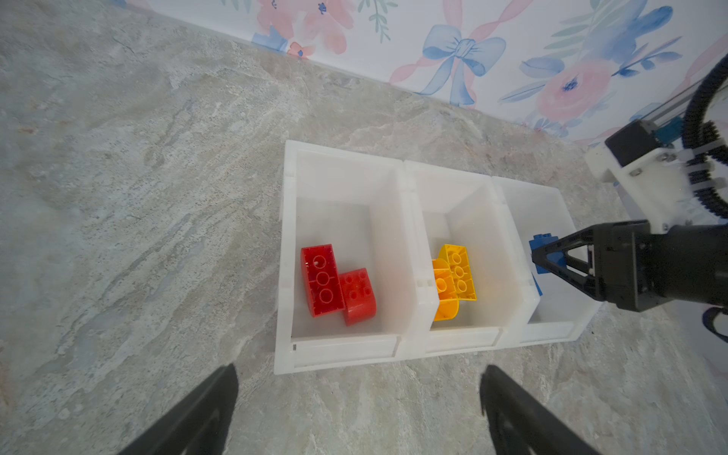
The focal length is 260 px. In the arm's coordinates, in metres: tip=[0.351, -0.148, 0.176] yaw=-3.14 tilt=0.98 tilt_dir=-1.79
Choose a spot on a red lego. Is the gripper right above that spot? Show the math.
Red lego: at (324, 296)
Spot straight below the gripper: (298, 377)
Gap right in the picture ≈ 0.016 m
Gap up in the picture ≈ 0.066 m
Picture right, in the arm's axes = (cos(yaw), sin(yaw)) = (cos(-3.14), sin(-3.14)) = (-1.000, -0.002)
Picture up, in the arm's axes = (-sin(yaw), cos(yaw)) = (0.002, -1.000)
Move = gap right × picture right + gap up × picture up = 0.016 × (-1.000, -0.002) + 0.066 × (0.002, -1.000) = (-0.016, -0.066) m
Goal = tip + move = (0.351, -0.148) + (-0.016, -0.066) = (0.335, -0.214) m
Distance to move = √((-0.016)² + (-0.066)²) = 0.068 m
Lined up (within 0.02 m)? 0.068 ≥ 0.02, so no
